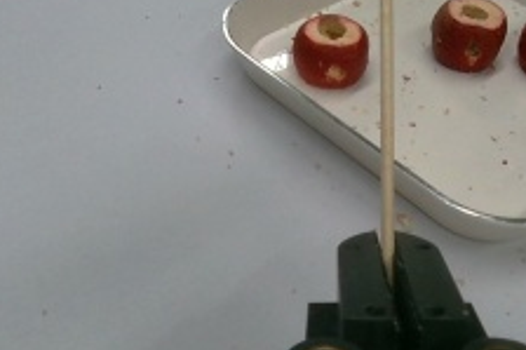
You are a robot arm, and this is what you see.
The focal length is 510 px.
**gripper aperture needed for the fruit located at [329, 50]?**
2.8 centimetres

